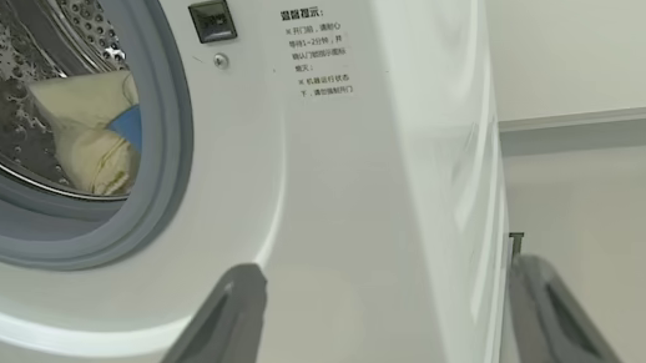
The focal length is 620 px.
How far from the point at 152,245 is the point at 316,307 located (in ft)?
0.430

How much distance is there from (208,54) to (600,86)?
75.9 centimetres

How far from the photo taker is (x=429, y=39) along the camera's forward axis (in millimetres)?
376

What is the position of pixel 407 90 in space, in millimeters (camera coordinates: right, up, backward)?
(44, 48, -320)

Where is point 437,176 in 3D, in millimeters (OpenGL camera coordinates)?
(71, 3, -377)

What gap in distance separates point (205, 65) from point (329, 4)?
0.095 m

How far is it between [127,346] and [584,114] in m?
0.763

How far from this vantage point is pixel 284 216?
1.231ft

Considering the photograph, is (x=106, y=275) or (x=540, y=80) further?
(x=540, y=80)

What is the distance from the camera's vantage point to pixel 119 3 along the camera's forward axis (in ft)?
1.115

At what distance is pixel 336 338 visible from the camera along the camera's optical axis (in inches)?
16.75

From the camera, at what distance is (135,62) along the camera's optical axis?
0.359m

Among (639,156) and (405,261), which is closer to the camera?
(405,261)

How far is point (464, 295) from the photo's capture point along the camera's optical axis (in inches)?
17.26

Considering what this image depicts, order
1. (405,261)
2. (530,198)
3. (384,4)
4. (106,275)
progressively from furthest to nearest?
1. (530,198)
2. (106,275)
3. (405,261)
4. (384,4)

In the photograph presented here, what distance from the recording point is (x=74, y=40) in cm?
69.9

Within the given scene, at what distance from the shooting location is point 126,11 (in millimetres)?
342

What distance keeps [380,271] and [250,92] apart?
0.132m

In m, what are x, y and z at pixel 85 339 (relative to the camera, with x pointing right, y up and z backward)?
(-0.199, -0.134, -0.535)

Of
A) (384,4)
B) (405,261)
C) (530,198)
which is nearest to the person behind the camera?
(384,4)

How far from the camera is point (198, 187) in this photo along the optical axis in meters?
0.409

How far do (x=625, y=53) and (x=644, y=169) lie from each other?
0.601 ft
